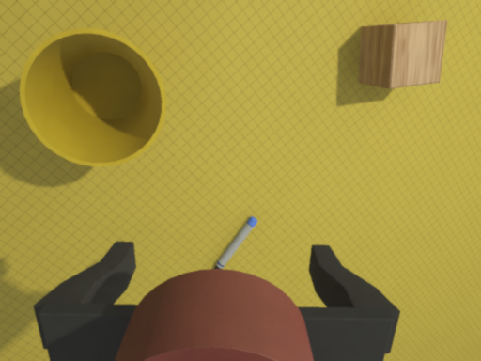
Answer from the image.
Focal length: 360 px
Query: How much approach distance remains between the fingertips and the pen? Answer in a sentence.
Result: In the pointing direction, the distance still to close between the jaws and the pen is 197 mm.
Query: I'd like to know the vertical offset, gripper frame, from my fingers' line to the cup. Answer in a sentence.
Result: In the eye-in-hand camera, the up/down gap between the gripper's aim and the cup is 49 mm up.
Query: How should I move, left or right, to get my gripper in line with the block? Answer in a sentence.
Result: The lateral correction needed for the block is to the right.
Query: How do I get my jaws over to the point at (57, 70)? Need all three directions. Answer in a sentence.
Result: To touch the point at (57, 70), the robot must shift its gripper 127 mm left, 76 mm up and 134 mm forward.
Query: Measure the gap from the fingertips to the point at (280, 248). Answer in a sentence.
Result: From the end effector fingertips to the point at (280, 248) it is 265 mm.
